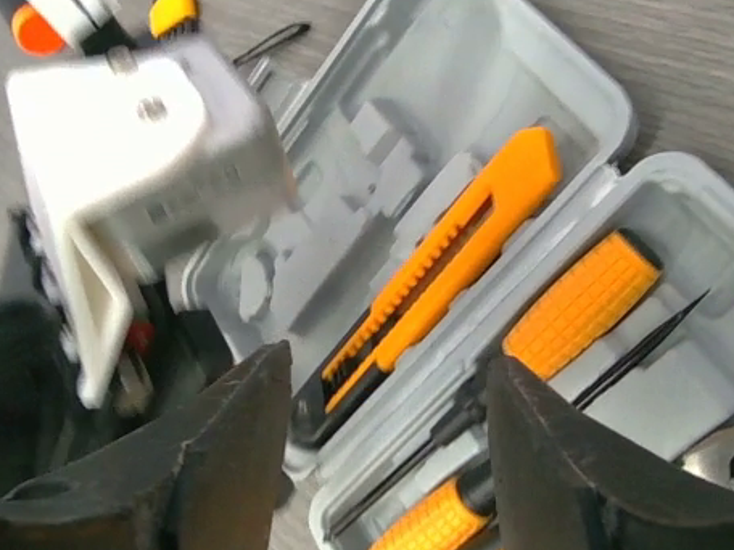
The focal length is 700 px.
Query: How far is the spot at pixel column 464, row 63 from where the picture was taken (m)? A rough figure will do. Return JSON.
Result: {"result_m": 0.27}
Query: Compared with the spot at pixel column 195, row 525, is the spot at pixel column 556, row 129 farther from the camera? Return JSON.
Result: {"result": true}
Query: I need to know which is nearer the camera, the spot at pixel column 264, row 309 or the spot at pixel column 0, row 435. Return JSON.
Result: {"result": "spot at pixel column 0, row 435"}
Query: How much is the distance from the spot at pixel column 0, row 435 to the spot at pixel column 464, row 63 (m)? A rough figure will do. Return JSON.
Result: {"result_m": 0.20}
Query: Quick one: depth of the spot at pixel column 453, row 454 (m)? A rough figure will do. Return JSON.
Result: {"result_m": 0.25}
Query: Report the depth value at the spot at pixel column 586, row 367. [m] A rough figure will do. Return JSON.
Result: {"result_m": 0.22}
